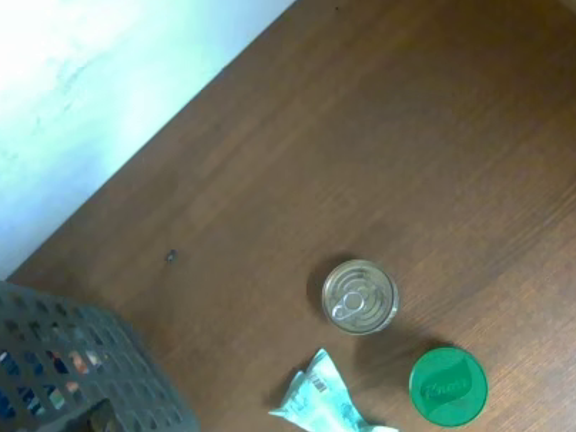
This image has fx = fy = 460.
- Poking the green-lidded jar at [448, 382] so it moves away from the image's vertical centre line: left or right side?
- left
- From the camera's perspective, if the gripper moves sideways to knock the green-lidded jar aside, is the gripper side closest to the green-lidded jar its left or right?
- right
